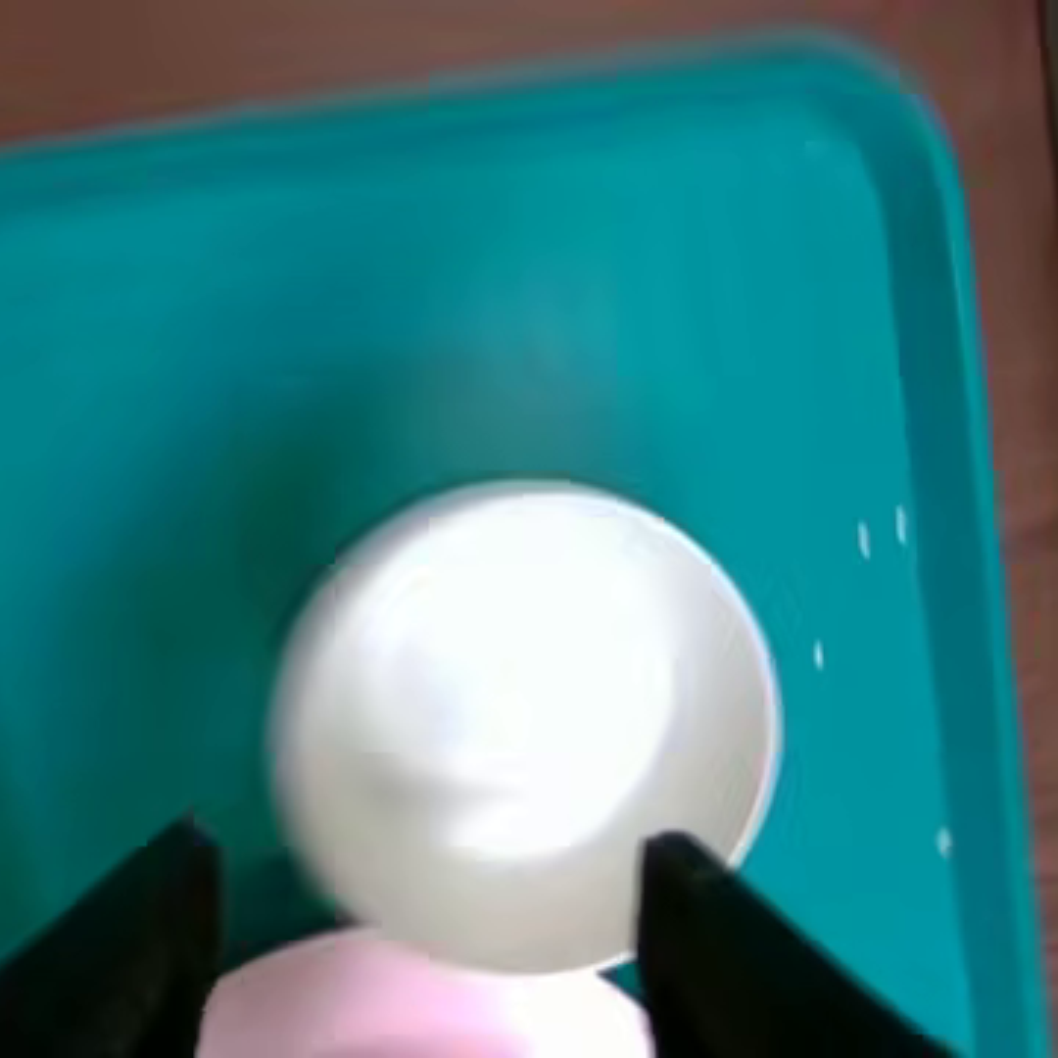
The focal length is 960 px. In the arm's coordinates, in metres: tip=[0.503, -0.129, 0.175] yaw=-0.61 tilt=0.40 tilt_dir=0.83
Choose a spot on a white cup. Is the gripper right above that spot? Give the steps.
White cup: pixel (530, 709)
Spot straight below the gripper: (395, 623)
Error right in the image ≈ 0.036 m
Error up in the image ≈ -0.024 m
Image right, in the arm's axes = (cos(yaw), sin(yaw)) = (cos(-0.61), sin(-0.61)) = (0.820, -0.573)
Image up, in the arm's axes = (-sin(yaw), cos(yaw)) = (0.573, 0.820)
Move = error right × image right + error up × image up = 0.036 × (0.820, -0.573) + (-0.024) × (0.573, 0.820) = (0.016, -0.040) m
New position = tip + move = (0.503, -0.129) + (0.016, -0.040) = (0.519, -0.169) m
Length of the move = √(0.016² + (-0.040)²) = 0.043 m
Lined up (within 0.02 m)? 0.043 ≥ 0.02, so no
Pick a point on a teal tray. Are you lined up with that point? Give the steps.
Teal tray: pixel (230, 327)
Spot straight below the gripper: (395, 623)
Error right in the image ≈ -0.046 m
Error up in the image ≈ 0.079 m
Image right, in the arm's axes = (cos(yaw), sin(yaw)) = (cos(-0.61), sin(-0.61)) = (0.820, -0.573)
Image up, in the arm's axes = (-sin(yaw), cos(yaw)) = (0.573, 0.820)
Move = error right × image right + error up × image up = -0.046 × (0.820, -0.573) + 0.079 × (0.573, 0.820) = (0.008, 0.091) m
New position = tip + move = (0.503, -0.129) + (0.008, 0.091) = (0.511, -0.038) m
Length of the move = √(0.008² + 0.091²) = 0.091 m
Lined up (within 0.02 m)? 0.091 ≥ 0.02, so no
